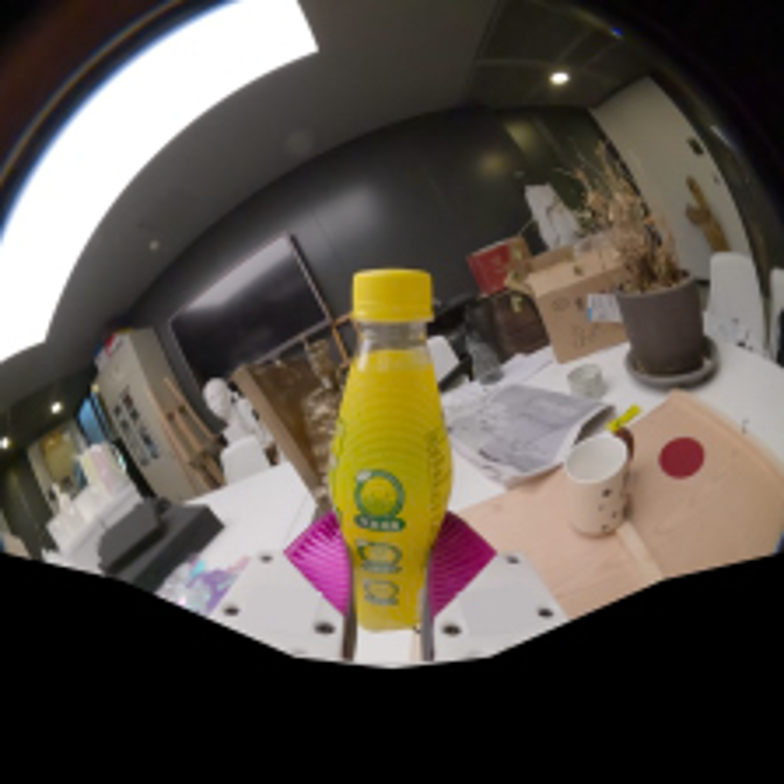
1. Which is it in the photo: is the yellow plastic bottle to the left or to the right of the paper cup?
left
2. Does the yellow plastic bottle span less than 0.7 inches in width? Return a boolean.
false
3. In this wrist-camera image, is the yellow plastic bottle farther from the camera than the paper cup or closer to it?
closer
